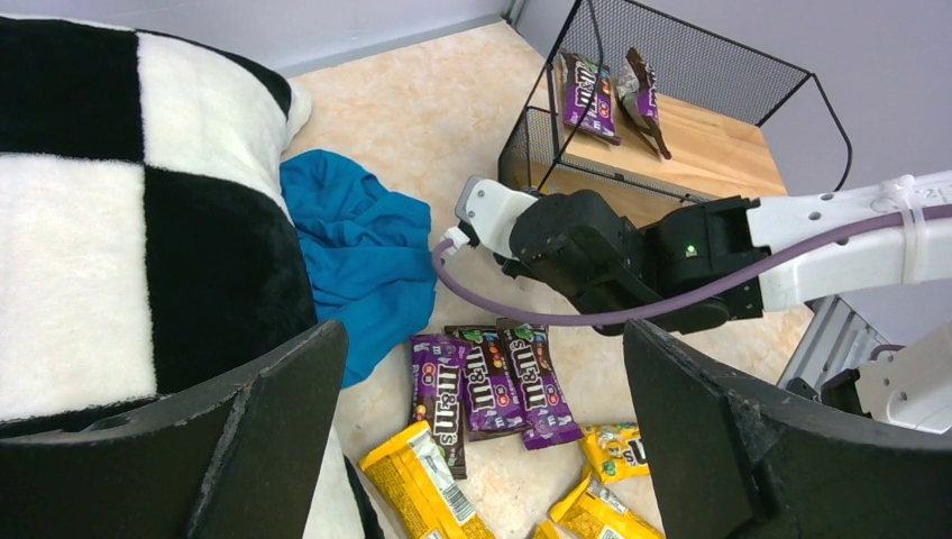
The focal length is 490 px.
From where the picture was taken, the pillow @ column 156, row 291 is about twenty-six centimetres away.
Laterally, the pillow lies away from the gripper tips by eighteen centimetres left.
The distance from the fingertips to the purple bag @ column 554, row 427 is thirty-six centimetres.
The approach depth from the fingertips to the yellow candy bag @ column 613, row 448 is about nine centimetres.
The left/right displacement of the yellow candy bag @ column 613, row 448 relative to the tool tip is thirteen centimetres right.
